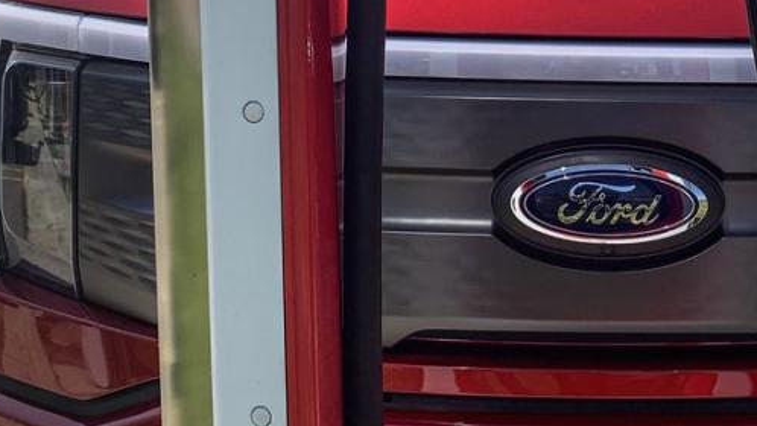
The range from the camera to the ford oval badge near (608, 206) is 269.9 centimeters.
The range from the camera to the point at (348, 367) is 240.4 centimeters.
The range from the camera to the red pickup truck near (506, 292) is 271.0 centimeters.
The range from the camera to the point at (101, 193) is 284.3 centimeters.
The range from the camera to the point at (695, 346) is 274.8 centimeters.
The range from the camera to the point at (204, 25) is 224.6 centimeters.
